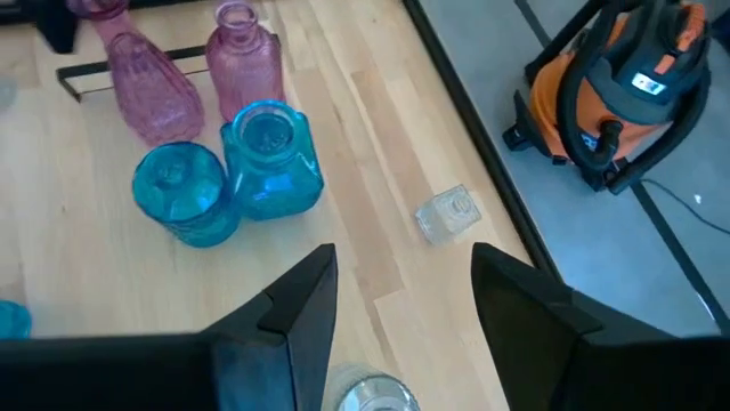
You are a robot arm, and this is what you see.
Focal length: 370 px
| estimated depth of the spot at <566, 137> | 1.23 metres |
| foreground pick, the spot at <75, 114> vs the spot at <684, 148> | the spot at <75, 114> |
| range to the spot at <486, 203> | 0.56 metres |
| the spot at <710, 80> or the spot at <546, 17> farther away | the spot at <546, 17> |
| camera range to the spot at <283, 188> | 0.27 metres |
